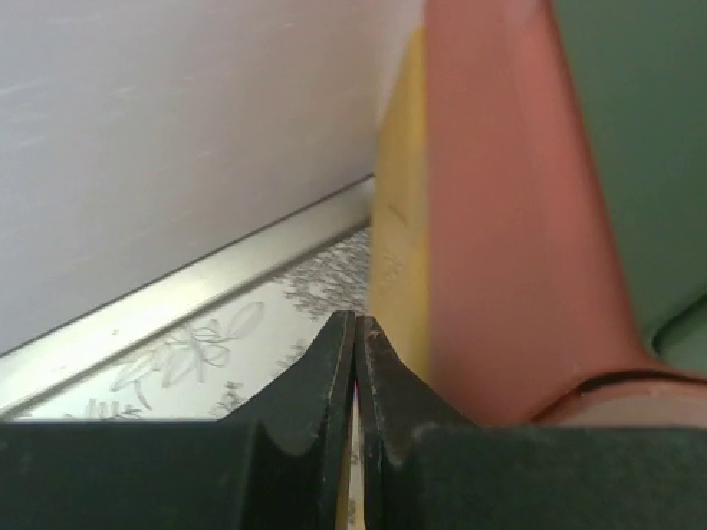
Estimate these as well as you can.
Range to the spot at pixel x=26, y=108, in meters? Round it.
Around 0.15 m.

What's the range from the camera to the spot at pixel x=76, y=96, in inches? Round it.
It's roughly 6 in from the lens.

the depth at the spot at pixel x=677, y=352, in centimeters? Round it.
Somewhere near 8 cm.

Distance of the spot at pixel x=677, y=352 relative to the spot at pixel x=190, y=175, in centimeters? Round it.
Around 18 cm.

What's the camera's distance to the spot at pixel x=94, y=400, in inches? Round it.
I'd say 8 in.

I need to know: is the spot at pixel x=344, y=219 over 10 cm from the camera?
yes

